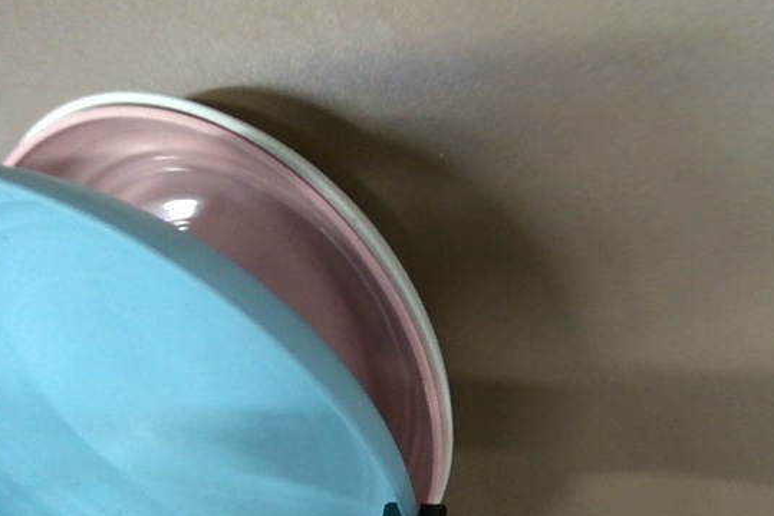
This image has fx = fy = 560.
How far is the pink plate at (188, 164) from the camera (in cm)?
17.2
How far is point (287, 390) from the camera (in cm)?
15.2
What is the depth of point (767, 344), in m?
0.153
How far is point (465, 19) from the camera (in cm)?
14.3
